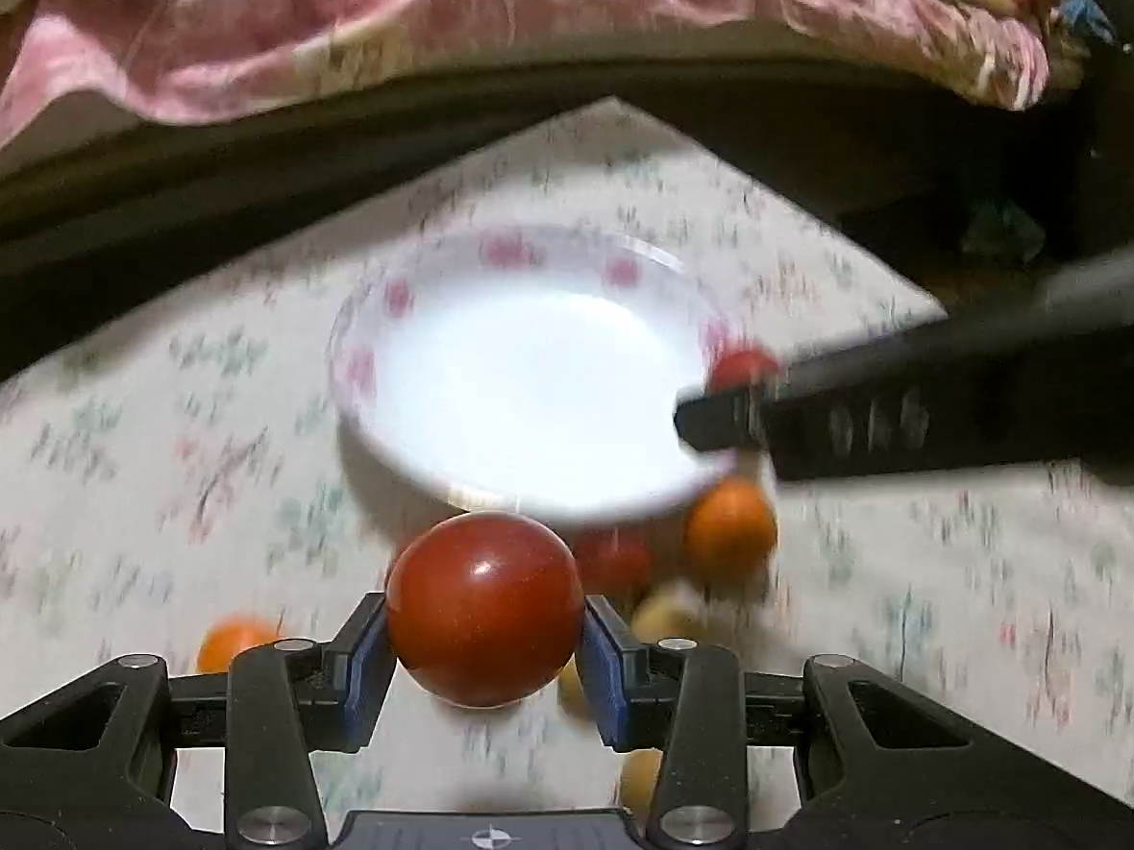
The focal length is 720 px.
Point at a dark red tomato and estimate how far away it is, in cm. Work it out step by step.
Pixel: (483, 611)
Opposite edges: (388, 611), (583, 611)
Apparent size = 583 - 388 = 195 px
Actual size ≈ 3.7 cm
Distance = focal length × actual size / apparent size = 720 × 3.7 / 195 = 13.7 cm
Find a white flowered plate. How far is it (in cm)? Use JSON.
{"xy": [395, 299], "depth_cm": 33.0}
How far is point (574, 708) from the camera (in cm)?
22.8
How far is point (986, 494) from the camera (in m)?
0.291
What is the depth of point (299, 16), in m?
0.336
